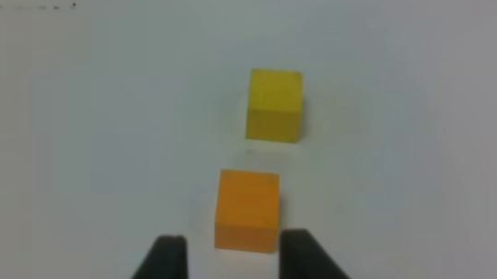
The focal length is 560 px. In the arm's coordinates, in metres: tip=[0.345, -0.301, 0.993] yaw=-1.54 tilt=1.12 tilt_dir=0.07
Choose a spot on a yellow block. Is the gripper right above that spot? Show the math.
Yellow block: at (275, 104)
Spot straight below the gripper: below the picture
Error right in the picture: about 0.041 m
Error up in the picture: about 0.224 m
Picture right, in the arm's axes = (cos(yaw), sin(yaw)) = (cos(-1.54), sin(-1.54)) = (0.031, -1.000)
Picture up, in the arm's axes = (-sin(yaw), cos(yaw)) = (1.000, 0.031)
Move = error right * picture right + error up * picture up = 0.041 * (0.031, -1.000) + 0.224 * (1.000, 0.031) = (0.225, -0.034) m
New position = tip + move = (0.345, -0.301) + (0.225, -0.034) = (0.570, -0.335) m
Distance to move = sqrt(0.225^2 + (-0.034)^2) = 0.228 m
Lined up (within 0.02 m)? 0.228 >= 0.02, so no
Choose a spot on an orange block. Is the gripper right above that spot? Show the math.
Orange block: at (248, 210)
Spot straight below the gripper: below the picture
Error right in the picture: about 0.015 m
Error up in the picture: about 0.138 m
Picture right, in the arm's axes = (cos(yaw), sin(yaw)) = (cos(-1.54), sin(-1.54)) = (0.031, -1.000)
Picture up, in the arm's axes = (-sin(yaw), cos(yaw)) = (1.000, 0.031)
Move = error right * picture right + error up * picture up = 0.015 * (0.031, -1.000) + 0.138 * (1.000, 0.031) = (0.138, -0.011) m
New position = tip + move = (0.345, -0.301) + (0.138, -0.011) = (0.483, -0.312) m
Distance to move = sqrt(0.138^2 + (-0.011)^2) = 0.138 m
Lined up (within 0.02 m)? 0.138 >= 0.02, so no
